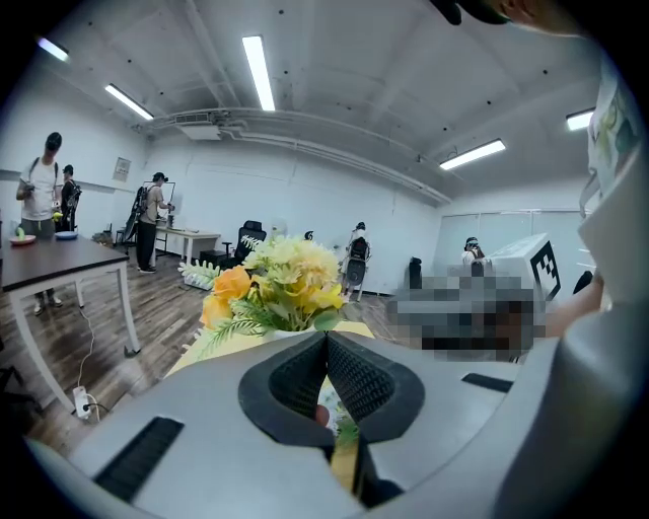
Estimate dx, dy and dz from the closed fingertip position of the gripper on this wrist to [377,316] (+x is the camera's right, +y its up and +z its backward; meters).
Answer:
(0.992, -1.084, -2.610)

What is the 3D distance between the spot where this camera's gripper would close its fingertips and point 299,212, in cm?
358.8

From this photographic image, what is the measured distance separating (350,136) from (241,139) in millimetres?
2530

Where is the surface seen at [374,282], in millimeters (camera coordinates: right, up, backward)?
(1319, -675, -3939)

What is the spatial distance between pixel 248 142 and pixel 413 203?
15.293 ft

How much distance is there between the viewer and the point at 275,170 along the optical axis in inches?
129.49

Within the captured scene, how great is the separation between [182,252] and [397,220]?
575.9cm

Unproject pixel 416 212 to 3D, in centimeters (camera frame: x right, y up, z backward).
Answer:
(258.3, 126.7, -389.0)

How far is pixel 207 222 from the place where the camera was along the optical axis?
125.36 inches

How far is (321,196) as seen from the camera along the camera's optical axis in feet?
11.495

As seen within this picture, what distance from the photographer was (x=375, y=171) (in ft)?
10.169

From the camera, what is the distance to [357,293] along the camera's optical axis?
3797 mm

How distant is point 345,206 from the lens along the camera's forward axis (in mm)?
3604

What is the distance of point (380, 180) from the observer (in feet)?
12.025

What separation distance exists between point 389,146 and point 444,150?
1.524m

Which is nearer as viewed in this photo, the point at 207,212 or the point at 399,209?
the point at 207,212

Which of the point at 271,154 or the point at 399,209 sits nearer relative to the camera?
the point at 271,154

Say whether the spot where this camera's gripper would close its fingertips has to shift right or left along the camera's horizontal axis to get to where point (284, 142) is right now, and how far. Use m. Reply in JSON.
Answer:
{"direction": "left", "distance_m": 0.864}

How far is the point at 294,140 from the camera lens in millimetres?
2642

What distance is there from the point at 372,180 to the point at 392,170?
2.370ft

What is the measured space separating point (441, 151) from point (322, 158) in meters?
3.128

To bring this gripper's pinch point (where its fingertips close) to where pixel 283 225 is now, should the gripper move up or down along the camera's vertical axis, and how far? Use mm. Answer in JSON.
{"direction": "up", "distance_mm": 750}

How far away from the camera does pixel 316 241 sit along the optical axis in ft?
11.804

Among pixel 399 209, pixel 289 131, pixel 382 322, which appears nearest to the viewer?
pixel 382 322

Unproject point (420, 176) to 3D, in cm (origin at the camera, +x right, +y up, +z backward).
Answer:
(264.5, 222.9, -358.1)

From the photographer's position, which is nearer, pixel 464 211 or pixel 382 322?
pixel 382 322

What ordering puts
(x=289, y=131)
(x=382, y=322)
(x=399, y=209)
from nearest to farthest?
(x=382, y=322)
(x=289, y=131)
(x=399, y=209)
